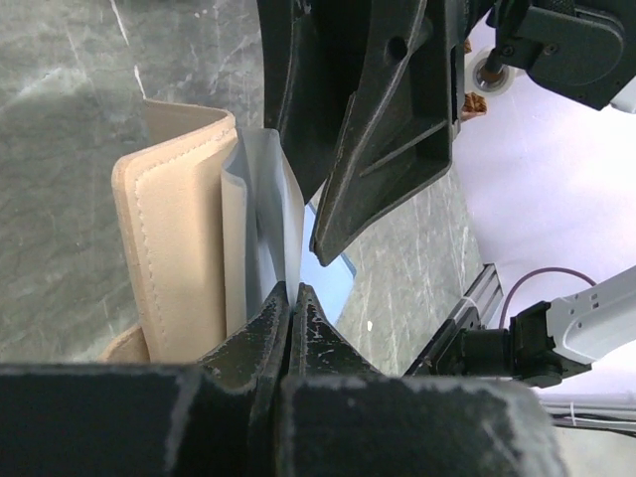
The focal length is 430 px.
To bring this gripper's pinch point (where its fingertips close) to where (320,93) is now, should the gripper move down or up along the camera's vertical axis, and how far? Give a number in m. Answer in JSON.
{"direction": "up", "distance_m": 0.081}

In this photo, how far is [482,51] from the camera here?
0.354 m

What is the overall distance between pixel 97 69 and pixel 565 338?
1.606ft

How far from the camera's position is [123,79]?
254 millimetres

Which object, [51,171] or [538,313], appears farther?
[538,313]

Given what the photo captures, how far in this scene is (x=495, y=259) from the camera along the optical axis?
0.820 metres

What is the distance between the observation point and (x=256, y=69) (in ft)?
1.175

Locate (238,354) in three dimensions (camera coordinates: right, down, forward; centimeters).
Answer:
(-1.6, 2.3, 8.4)

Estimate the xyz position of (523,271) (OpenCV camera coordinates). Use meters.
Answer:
(0.382, 0.062, 0.797)

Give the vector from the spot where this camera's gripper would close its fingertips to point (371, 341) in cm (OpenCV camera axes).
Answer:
(5.9, 8.2, 27.0)

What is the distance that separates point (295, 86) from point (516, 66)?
0.130 metres

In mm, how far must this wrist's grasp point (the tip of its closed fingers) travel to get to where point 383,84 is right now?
79

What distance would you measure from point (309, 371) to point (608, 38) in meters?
0.224

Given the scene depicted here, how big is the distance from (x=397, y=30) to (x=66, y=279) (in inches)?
7.32

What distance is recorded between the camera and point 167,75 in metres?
0.281

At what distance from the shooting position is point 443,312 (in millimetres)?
583

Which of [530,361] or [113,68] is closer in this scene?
[113,68]

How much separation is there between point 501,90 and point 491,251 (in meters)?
0.518

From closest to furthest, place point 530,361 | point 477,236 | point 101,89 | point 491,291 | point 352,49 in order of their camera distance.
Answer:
point 352,49
point 101,89
point 530,361
point 491,291
point 477,236

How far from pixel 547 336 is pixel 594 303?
72mm

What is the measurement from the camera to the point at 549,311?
49.4 centimetres

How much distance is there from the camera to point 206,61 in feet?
1.026

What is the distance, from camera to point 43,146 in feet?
0.691

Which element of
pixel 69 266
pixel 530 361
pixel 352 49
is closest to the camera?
pixel 352 49

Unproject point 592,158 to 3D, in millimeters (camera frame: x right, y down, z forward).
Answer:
(443, -129, 688)

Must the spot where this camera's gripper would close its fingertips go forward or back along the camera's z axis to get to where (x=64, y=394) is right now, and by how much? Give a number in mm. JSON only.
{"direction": "back", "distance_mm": 117}

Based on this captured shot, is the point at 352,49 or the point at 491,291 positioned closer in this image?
the point at 352,49
